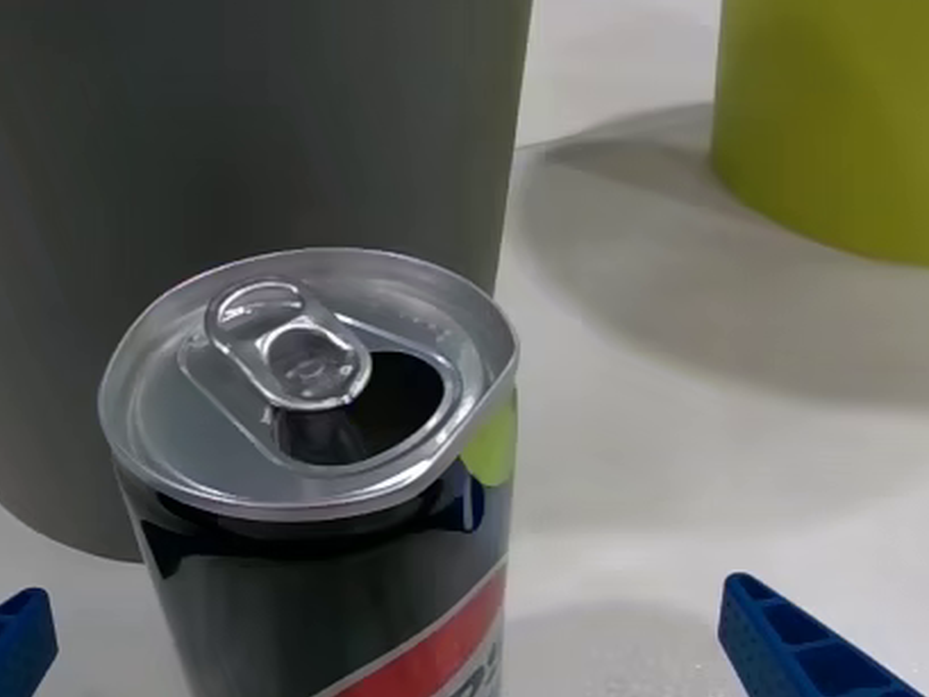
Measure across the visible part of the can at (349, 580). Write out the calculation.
Real size ≈ 4.7 cm
Edge pixels: (153, 580), (505, 580)
Size in pixels = 505 − 153 = 352 px
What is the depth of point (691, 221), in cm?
34.1
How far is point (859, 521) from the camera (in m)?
0.221
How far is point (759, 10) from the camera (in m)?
0.309
